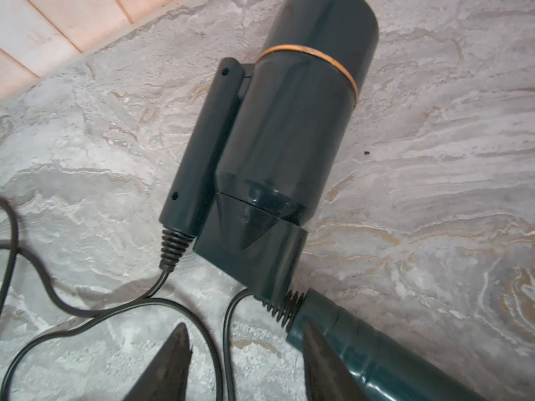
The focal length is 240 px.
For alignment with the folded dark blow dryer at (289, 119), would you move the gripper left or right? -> For the folded dark blow dryer at (289, 119), it's right.
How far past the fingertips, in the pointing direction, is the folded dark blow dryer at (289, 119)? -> 6.5cm or so.
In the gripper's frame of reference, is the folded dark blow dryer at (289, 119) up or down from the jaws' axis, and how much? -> The TCP, moving up or down in the tool frame to center on the folded dark blow dryer at (289, 119), needs to go 6.8cm up.
